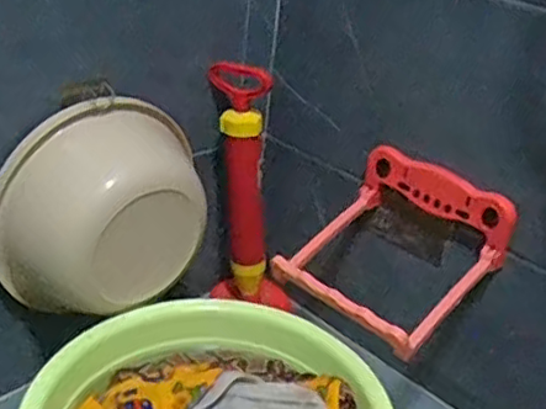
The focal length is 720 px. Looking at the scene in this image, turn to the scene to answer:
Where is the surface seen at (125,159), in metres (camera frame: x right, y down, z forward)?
(-0.184, -0.056, 0.895)

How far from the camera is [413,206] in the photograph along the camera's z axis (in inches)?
39.22

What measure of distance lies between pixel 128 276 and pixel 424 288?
41.8cm

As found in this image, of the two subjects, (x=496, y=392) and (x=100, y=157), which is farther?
(x=496, y=392)

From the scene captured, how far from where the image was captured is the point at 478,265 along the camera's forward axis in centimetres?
93.7

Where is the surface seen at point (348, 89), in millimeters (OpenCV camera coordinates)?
(112, -172, 1066)

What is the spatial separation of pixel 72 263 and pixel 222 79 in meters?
0.34

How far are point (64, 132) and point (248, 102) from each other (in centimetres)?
28.5

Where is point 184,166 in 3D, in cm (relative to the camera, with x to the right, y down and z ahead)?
(-11.7, -5.0, 94.7)

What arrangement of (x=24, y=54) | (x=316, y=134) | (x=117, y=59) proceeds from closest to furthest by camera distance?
(x=24, y=54), (x=117, y=59), (x=316, y=134)

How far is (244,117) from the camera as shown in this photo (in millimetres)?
1038

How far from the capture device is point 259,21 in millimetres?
1075

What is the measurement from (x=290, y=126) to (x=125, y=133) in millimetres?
350

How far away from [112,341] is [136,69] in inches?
14.79

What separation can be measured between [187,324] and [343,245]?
29.8cm

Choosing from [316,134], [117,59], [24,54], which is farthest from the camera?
[316,134]

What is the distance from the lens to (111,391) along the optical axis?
881mm

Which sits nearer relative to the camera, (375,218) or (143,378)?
(143,378)

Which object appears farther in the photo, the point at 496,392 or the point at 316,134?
the point at 316,134

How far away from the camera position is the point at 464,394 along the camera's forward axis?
41.66 inches

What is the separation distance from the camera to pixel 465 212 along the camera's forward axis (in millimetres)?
936

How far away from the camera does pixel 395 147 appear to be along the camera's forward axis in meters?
1.02

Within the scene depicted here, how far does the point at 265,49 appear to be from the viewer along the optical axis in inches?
43.47
